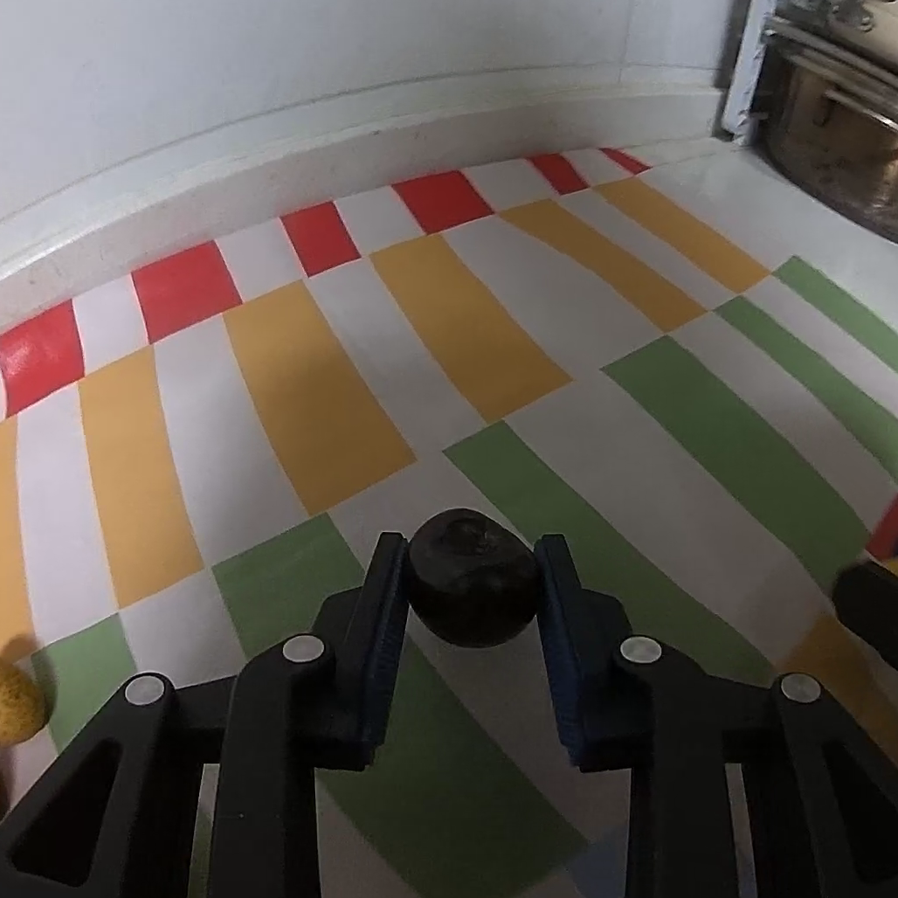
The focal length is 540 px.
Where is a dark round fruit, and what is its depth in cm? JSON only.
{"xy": [472, 587], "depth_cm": 10.2}
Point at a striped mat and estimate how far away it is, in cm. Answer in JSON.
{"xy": [321, 379], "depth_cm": 18.3}
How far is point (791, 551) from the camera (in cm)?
14.4
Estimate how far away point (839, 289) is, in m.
0.23
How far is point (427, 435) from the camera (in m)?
0.17
